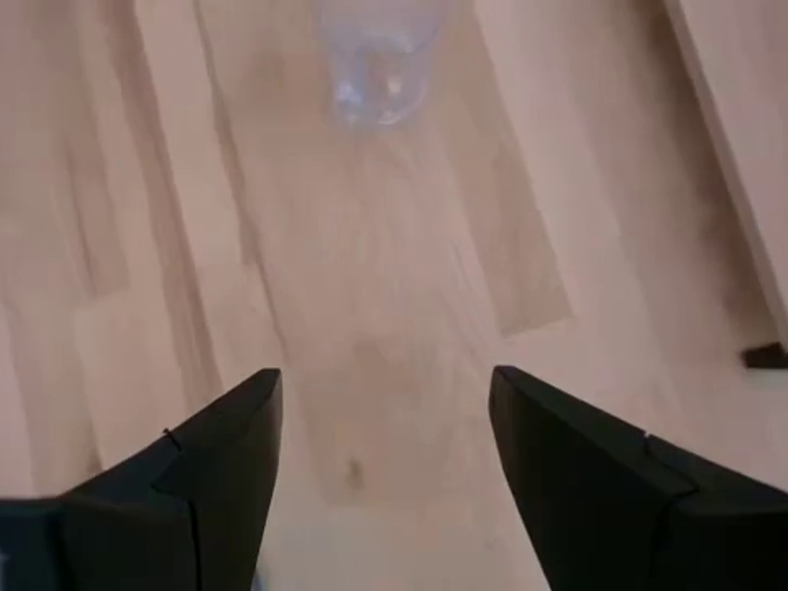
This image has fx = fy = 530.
To center the wooden board at [770, 48] on the gripper's axis, what sideways and vertical motion is required? Answer in cm.
Answer:
Right by 24.1 cm, up by 8.4 cm
How far ahead, along the approach direction, is the wooden board at [770, 48] from the gripper fingers? Answer in cm.
Answer:
23.9 cm
